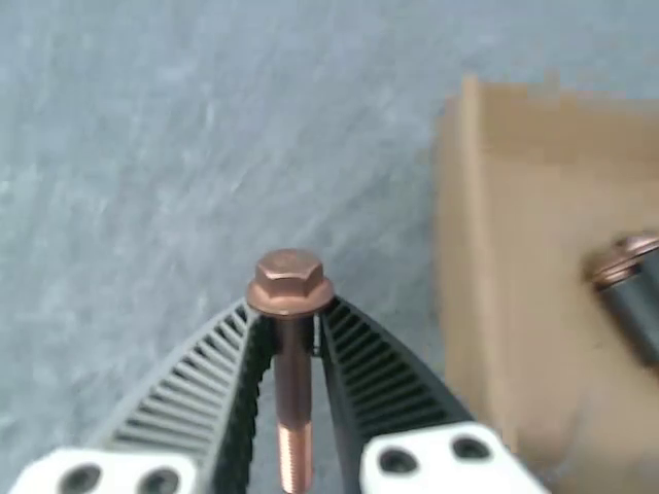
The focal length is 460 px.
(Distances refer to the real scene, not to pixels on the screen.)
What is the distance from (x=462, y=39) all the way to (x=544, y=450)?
0.630 ft

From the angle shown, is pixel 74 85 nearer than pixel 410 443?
No

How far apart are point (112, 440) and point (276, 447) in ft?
0.271

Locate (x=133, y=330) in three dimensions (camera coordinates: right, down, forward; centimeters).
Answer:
(-6.8, 2.8, 16.3)

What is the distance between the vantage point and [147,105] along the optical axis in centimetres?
20.4

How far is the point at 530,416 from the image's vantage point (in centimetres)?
15.9

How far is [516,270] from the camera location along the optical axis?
0.182 metres

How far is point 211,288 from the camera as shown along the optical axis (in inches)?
6.74

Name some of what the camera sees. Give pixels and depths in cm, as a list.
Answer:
- copper hex-head bolt (290, 291): 10.6 cm
- cardboard box (535, 258): 18.4 cm

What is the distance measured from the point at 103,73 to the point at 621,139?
23.2 centimetres

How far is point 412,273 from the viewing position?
0.590ft

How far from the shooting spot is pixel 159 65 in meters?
0.214

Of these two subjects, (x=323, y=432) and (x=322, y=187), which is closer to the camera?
(x=323, y=432)

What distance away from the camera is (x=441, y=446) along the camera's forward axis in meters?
0.075

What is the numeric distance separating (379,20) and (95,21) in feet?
0.453

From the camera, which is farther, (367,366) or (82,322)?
(82,322)

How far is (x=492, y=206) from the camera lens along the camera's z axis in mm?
193

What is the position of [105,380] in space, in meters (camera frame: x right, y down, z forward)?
(-0.074, 0.043, 0.155)
